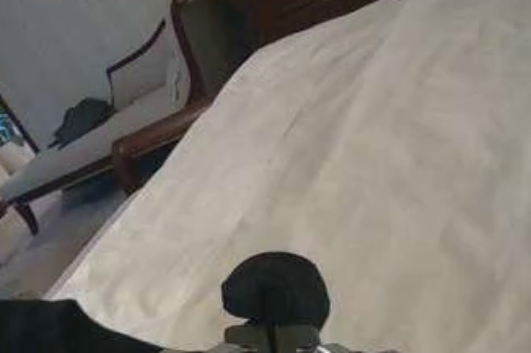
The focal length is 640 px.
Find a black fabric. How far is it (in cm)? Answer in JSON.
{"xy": [90, 113], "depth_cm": 409.1}
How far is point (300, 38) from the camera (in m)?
1.556
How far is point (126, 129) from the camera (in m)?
3.453
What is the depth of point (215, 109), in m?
1.443
